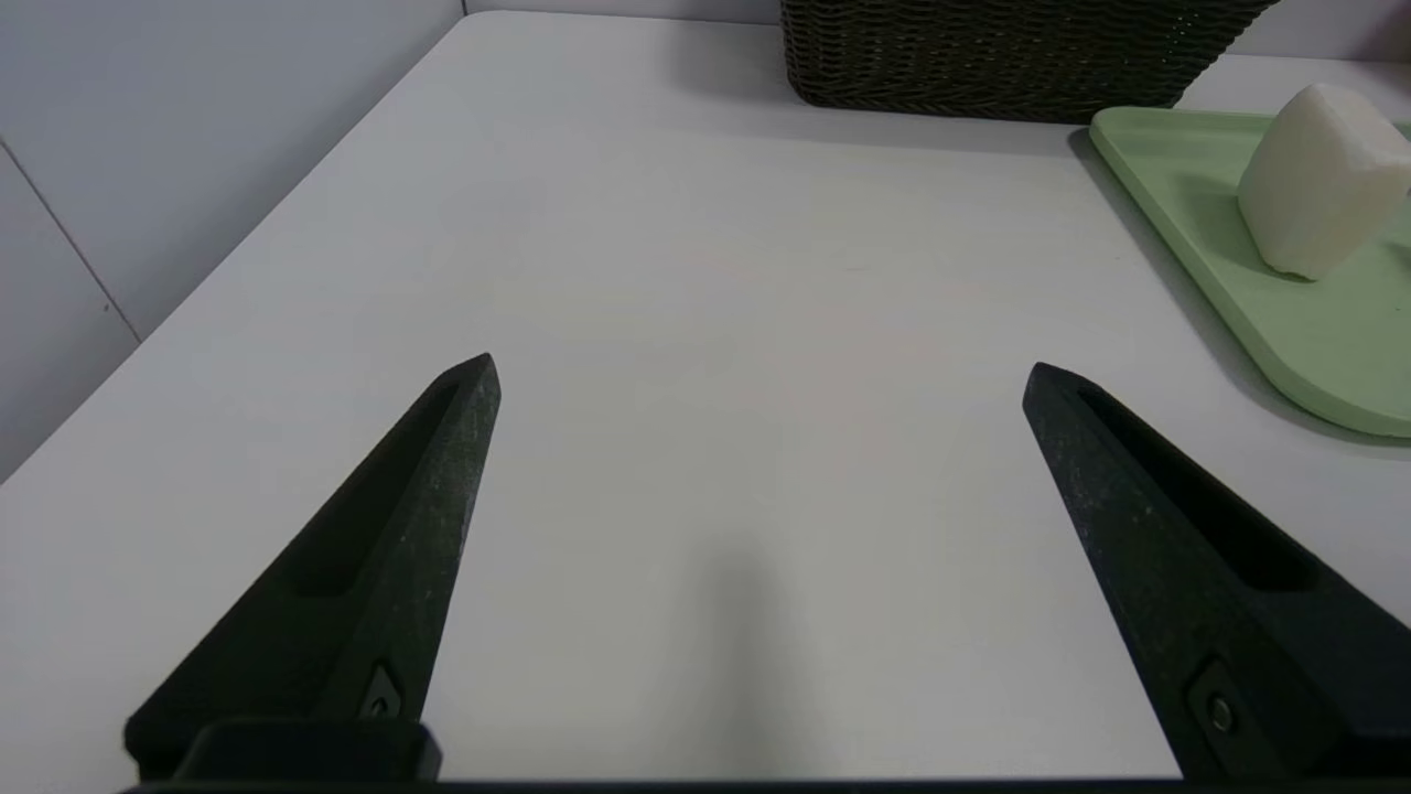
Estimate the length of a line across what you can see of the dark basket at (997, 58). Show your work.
True size ≈ 23.9 cm
Edge pixels: (787, 61), (1210, 61)
Size in pixels = 1210 − 787 = 423 px
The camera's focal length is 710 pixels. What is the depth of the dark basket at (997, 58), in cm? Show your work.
Depth = focal length × true size / size in pixels = 710 × 23.9 / 423 = 40.1 cm
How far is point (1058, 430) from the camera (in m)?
0.114
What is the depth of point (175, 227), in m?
0.300
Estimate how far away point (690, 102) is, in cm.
44.4
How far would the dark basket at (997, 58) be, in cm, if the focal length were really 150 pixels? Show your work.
Depth = focal length × true size / size in pixels = 150 × 23.9 / 423 = 8.5 cm
